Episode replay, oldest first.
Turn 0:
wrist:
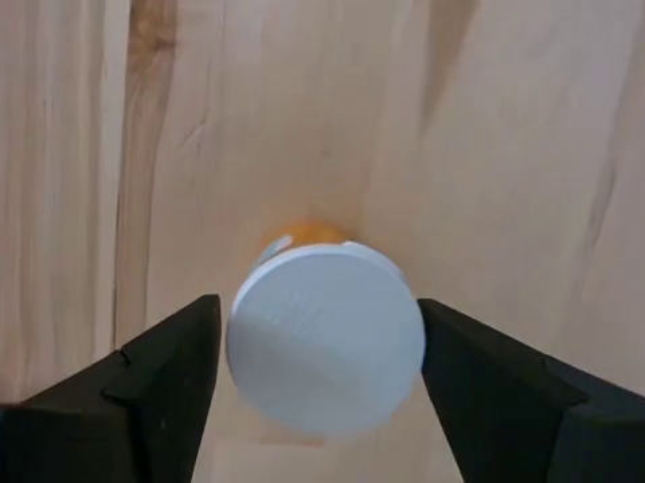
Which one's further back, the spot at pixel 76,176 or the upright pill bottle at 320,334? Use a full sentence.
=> Of the spot at pixel 76,176 and the upright pill bottle at 320,334, the more remote from the camera is the spot at pixel 76,176.
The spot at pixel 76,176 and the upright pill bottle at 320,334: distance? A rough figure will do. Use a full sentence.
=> The real-world distance between the spot at pixel 76,176 and the upright pill bottle at 320,334 is approximately 4 in.
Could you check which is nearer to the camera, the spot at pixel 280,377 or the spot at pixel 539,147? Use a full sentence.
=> In the depth comparison of the spot at pixel 280,377 and the spot at pixel 539,147, the closer one is the spot at pixel 280,377.
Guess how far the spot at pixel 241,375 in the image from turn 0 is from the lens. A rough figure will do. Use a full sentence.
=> The spot at pixel 241,375 in the image from turn 0 sits 4 in from the camera.
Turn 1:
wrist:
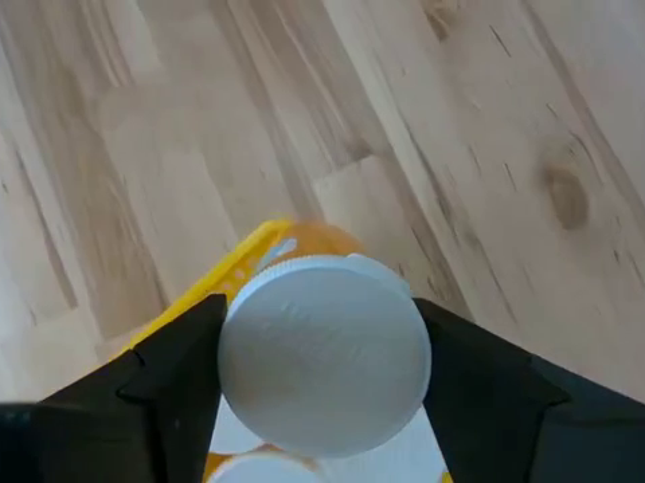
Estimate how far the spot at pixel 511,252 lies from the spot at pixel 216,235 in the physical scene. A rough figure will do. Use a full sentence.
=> The straight-line distance between the spot at pixel 216,235 and the spot at pixel 511,252 is 6 in.
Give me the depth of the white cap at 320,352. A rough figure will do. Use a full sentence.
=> The distance between the lens and the white cap at 320,352 is 4 in.
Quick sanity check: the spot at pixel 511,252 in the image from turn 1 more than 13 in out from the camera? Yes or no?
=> no
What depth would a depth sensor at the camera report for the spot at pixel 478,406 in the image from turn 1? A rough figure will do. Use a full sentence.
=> The distance from the camera to the spot at pixel 478,406 in the image from turn 1 is 3 in.
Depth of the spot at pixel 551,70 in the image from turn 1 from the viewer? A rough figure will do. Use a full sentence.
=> Along the camera's viewing axis, the spot at pixel 551,70 in the image from turn 1 is 9 in out.
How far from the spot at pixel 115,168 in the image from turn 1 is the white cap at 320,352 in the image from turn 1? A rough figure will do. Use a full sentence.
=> The actual distance between the white cap at 320,352 in the image from turn 1 and the spot at pixel 115,168 in the image from turn 1 is close to 7 in.
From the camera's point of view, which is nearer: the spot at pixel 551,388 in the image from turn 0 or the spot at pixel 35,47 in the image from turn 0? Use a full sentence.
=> Of the two, the spot at pixel 551,388 in the image from turn 0 and the spot at pixel 35,47 in the image from turn 0, the one nearest the camera is the spot at pixel 551,388 in the image from turn 0.
